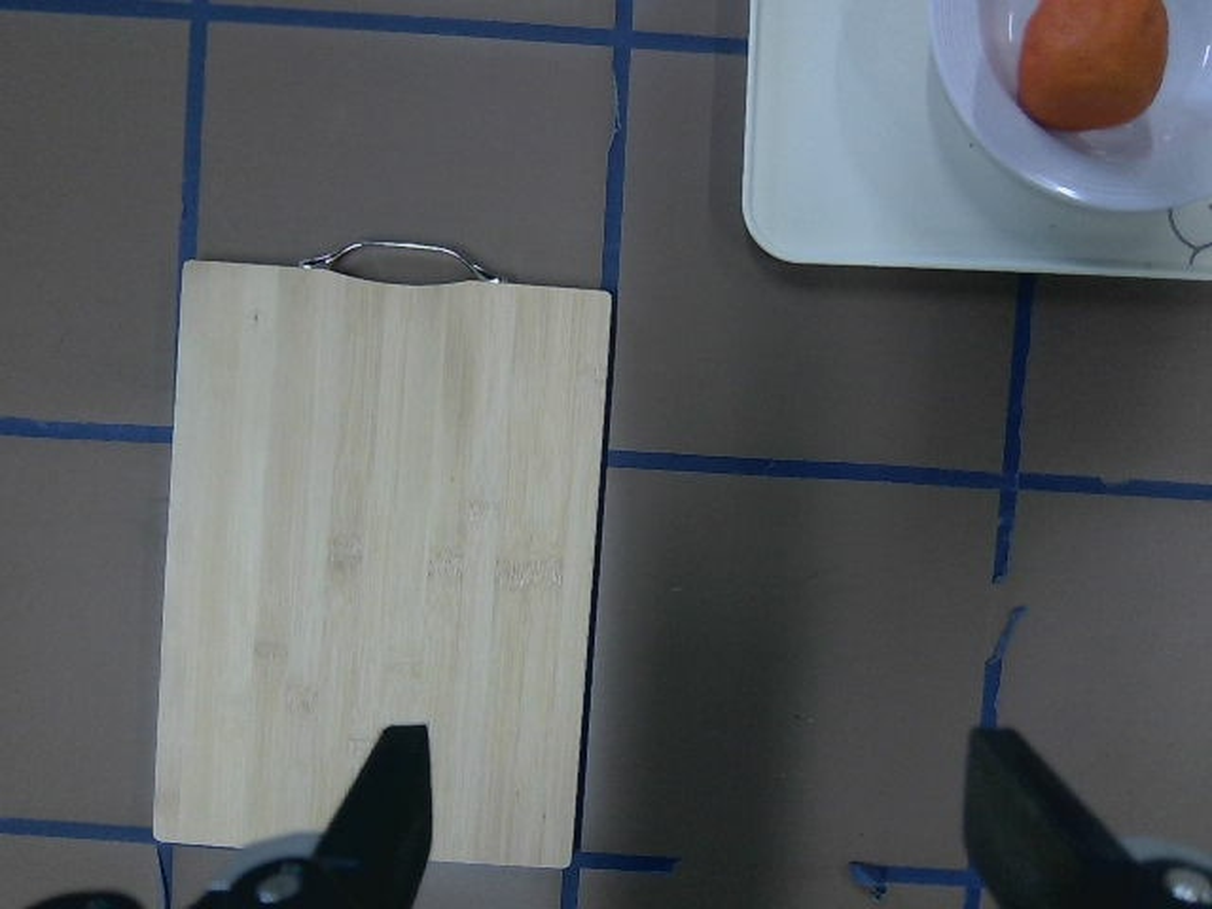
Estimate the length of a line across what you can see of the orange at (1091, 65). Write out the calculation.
True size ≈ 7.2 cm
Opposite edges: (1019, 65), (1165, 65)
Size in pixels = 1165 − 1019 = 146 px
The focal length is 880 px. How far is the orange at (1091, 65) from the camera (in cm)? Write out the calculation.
Depth = focal length × true size ÷ size in pixels = 880 × 7.2 ÷ 146 = 43.4 cm
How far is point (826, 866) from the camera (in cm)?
52.3
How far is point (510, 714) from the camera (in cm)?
51.4
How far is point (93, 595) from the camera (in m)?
0.51
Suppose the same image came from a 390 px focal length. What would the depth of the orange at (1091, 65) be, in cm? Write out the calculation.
Depth = focal length × true size ÷ size in pixels = 390 × 7.2 ÷ 146 = 19.2 cm
